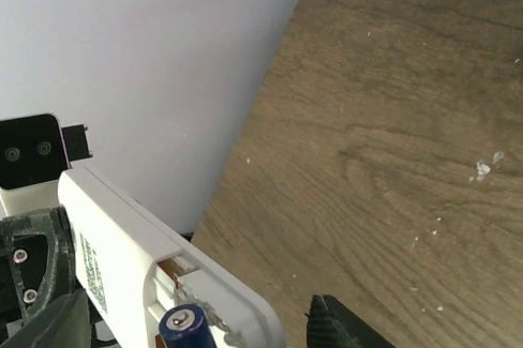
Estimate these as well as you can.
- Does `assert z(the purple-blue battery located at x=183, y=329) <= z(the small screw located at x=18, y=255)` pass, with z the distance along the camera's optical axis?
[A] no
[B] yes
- B
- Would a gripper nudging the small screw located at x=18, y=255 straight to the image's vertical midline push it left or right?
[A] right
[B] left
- A
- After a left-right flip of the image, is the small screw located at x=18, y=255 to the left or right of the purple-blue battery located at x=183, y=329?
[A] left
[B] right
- B
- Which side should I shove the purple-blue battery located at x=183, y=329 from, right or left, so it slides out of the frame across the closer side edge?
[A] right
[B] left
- A
